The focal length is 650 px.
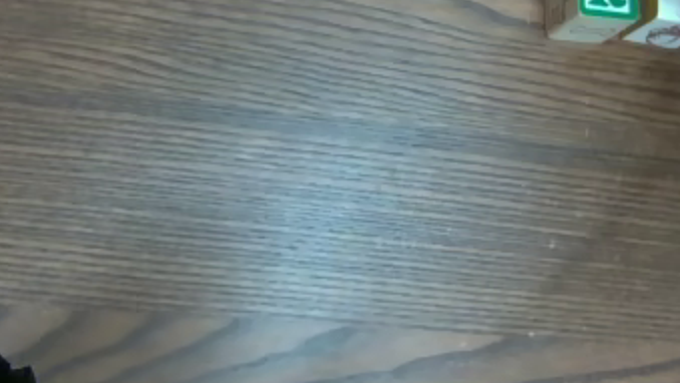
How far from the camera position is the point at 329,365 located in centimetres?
27.9

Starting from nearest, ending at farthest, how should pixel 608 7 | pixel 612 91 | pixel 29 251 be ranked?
pixel 29 251 → pixel 608 7 → pixel 612 91

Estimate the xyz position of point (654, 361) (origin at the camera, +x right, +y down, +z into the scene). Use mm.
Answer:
(146, 79, 306)

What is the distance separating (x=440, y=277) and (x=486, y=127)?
0.074 meters

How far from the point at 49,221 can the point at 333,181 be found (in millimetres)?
120

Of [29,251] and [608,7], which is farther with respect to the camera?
[608,7]

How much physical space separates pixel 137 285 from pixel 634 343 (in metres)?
0.225

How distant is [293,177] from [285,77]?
0.046m

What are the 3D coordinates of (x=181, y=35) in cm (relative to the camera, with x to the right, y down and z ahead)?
(-7.0, -6.9, 28.5)

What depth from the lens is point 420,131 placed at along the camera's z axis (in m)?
0.300

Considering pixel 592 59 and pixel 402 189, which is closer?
pixel 402 189

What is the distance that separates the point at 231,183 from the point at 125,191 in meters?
0.044

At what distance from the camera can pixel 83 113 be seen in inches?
10.75

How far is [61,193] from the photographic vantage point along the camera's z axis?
0.876ft

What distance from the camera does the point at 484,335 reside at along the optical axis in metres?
0.293

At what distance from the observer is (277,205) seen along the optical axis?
283mm

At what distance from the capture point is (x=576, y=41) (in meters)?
0.320

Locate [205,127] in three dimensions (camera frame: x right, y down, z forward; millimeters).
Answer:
(-58, -28, 282)

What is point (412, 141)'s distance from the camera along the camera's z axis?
0.298 metres

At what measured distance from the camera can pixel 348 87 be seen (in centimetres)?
29.6

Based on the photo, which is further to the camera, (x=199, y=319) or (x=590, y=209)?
(x=590, y=209)

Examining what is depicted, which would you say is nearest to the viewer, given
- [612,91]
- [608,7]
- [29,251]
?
[29,251]

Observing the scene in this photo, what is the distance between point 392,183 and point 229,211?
0.240ft
